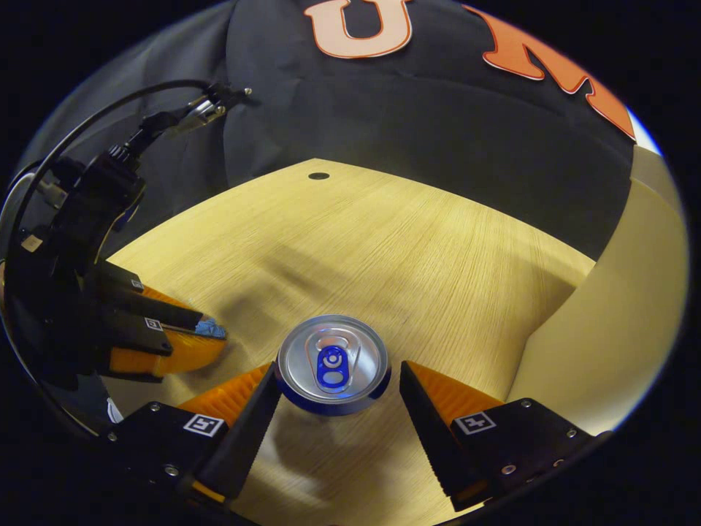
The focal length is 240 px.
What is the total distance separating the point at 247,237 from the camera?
36.0 cm

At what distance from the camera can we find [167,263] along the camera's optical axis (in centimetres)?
30.4

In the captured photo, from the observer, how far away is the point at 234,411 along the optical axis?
80mm

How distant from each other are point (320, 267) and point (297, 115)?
1.676ft

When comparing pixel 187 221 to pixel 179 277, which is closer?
pixel 179 277

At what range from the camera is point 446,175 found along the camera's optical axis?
1.625ft

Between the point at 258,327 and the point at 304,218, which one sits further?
the point at 304,218

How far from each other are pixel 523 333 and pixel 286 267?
0.340 metres

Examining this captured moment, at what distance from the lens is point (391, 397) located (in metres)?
0.180

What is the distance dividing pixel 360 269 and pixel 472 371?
203 millimetres

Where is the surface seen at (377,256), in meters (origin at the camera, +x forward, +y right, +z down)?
(0.334, 0.040, -0.010)

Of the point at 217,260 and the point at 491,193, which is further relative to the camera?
the point at 491,193

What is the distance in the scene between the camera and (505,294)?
0.282 metres

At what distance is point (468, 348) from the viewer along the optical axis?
0.220 m

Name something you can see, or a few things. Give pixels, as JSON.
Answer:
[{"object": "cream panel", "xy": [605, 307]}]

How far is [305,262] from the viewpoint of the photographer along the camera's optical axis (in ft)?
1.054

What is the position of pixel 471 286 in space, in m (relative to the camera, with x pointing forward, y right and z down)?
(0.292, 0.169, 0.036)

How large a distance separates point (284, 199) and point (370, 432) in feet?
1.555
